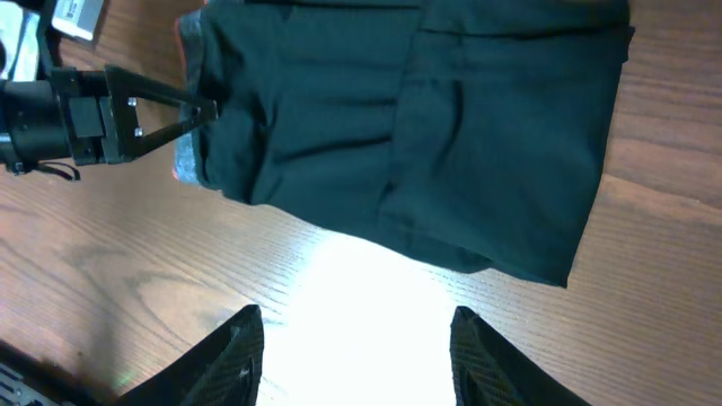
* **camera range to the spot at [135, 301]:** 41.2 centimeters
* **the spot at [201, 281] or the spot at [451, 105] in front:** the spot at [451, 105]
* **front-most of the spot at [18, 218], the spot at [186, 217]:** the spot at [186, 217]
